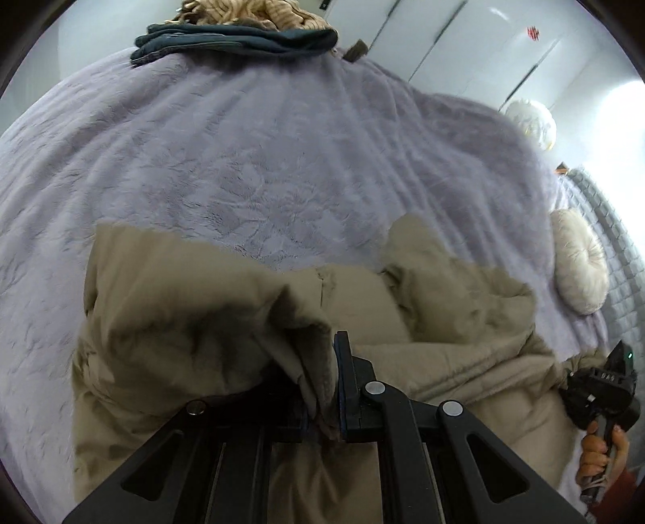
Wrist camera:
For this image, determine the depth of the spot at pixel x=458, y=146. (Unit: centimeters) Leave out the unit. 47.7
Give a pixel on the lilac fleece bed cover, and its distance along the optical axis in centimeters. x=241, y=161, 23.1 centimeters
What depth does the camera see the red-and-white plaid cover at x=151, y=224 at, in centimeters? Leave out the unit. red-and-white plaid cover not found
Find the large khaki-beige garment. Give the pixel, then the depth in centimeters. x=423, y=330, 18.2 centimeters
